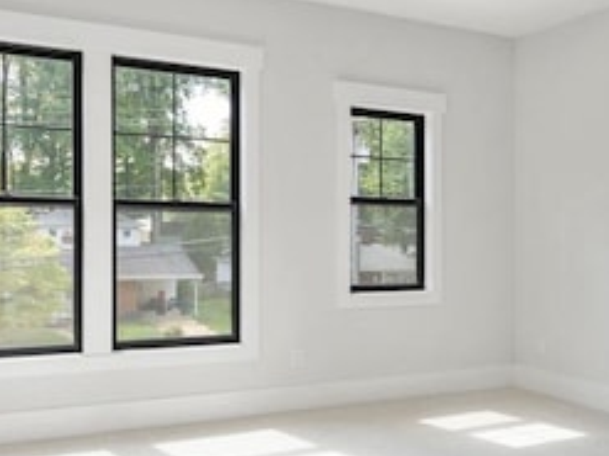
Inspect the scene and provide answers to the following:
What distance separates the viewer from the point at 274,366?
17.4 ft

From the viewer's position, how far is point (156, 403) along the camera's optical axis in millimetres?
4864

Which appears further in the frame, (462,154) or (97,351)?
(462,154)

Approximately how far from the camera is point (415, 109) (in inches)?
231

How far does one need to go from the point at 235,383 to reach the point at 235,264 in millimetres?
777

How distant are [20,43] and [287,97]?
174 centimetres

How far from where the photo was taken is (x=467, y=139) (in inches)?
242

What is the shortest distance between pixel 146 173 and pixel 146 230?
1.17 ft

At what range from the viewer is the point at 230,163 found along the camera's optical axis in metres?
5.23

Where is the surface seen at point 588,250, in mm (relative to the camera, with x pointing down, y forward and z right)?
(160, 5639, 2047)

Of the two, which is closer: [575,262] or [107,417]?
[107,417]

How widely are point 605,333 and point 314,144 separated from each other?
2437 millimetres

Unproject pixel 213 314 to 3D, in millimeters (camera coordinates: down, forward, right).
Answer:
(568, 5161, -599)

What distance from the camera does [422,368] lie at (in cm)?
591

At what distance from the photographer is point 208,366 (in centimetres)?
506

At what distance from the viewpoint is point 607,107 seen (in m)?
5.47

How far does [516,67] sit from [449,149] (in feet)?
3.12

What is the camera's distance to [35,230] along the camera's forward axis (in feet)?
15.0

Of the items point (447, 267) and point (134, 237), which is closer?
point (134, 237)

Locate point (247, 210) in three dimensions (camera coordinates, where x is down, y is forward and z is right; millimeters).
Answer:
(-114, 5173, -373)

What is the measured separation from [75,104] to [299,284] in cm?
189
